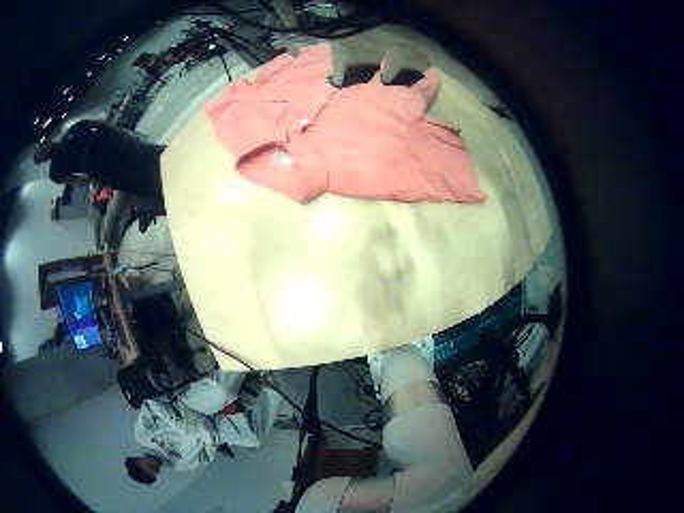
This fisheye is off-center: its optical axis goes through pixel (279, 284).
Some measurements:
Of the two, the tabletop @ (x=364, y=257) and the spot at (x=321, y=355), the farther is the spot at (x=321, y=355).
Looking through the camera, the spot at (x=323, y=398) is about 0.473 metres away.
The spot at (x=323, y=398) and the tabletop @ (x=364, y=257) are 0.507 metres apart.
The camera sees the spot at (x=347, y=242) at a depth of 0.229 metres.
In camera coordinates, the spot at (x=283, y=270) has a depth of 0.280 metres.
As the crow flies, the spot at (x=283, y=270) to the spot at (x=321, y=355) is 0.174 metres.
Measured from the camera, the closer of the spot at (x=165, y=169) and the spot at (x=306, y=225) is the spot at (x=306, y=225).
